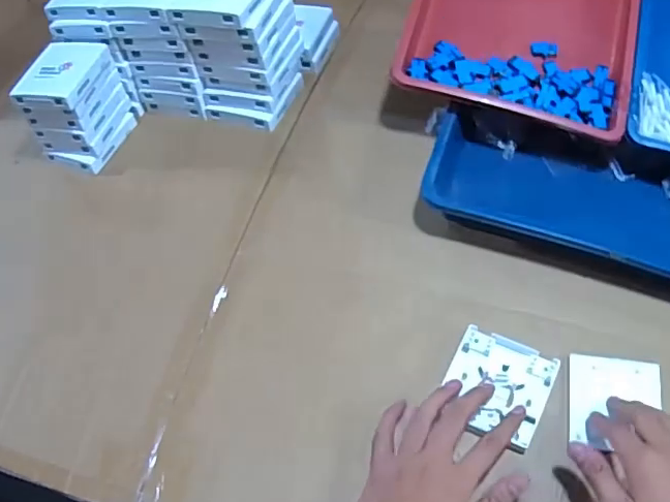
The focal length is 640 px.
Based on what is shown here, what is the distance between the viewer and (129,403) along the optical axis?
0.56m

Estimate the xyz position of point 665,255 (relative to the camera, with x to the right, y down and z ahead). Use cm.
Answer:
(30.9, -0.8, 54.8)

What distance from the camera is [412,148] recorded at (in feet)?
2.23

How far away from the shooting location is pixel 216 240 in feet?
2.11

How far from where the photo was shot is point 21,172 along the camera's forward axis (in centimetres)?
72.1

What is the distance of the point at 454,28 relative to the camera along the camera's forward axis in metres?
0.66

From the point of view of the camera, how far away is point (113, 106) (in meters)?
0.70

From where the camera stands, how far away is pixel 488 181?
2.094 ft

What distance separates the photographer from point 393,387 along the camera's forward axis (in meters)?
0.53

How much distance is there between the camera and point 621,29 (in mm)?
623

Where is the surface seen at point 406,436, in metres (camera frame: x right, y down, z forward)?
(0.056, 0.145, 0.483)

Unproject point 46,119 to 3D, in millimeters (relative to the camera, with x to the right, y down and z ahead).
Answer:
(-326, -164, 665)
